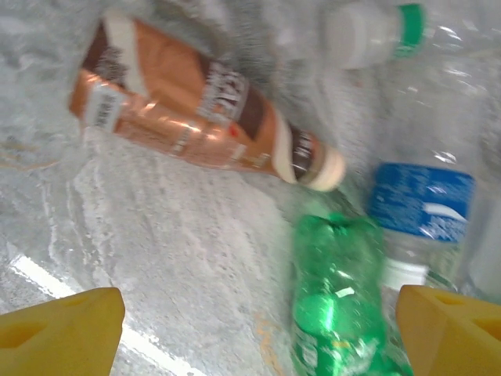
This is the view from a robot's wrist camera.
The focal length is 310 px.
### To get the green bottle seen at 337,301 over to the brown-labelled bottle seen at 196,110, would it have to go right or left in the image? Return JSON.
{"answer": "left"}

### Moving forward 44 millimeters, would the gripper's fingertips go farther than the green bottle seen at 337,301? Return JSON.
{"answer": false}

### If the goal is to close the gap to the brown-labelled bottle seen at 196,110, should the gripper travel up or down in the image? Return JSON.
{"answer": "up"}

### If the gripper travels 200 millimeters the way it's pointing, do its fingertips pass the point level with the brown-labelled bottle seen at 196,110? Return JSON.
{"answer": true}

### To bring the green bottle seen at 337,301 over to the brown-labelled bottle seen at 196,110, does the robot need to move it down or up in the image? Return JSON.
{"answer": "up"}

